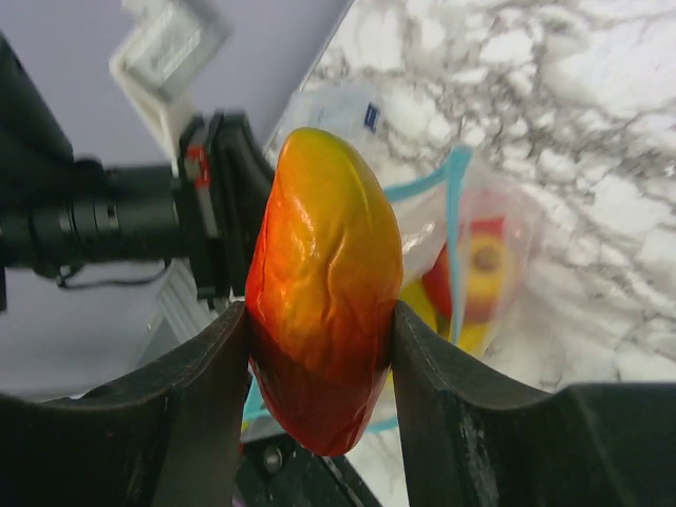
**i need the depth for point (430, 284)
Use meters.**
Roughly 0.319 m from the viewpoint.

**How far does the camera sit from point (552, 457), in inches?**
Its depth is about 1.5 in.

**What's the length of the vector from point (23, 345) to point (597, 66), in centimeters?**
~83.0 cm

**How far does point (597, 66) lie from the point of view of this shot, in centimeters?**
Roughly 37.4 cm from the viewpoint.

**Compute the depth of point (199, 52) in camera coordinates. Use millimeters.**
Point (199, 52) sits about 175 mm away.

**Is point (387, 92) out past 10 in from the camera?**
Yes

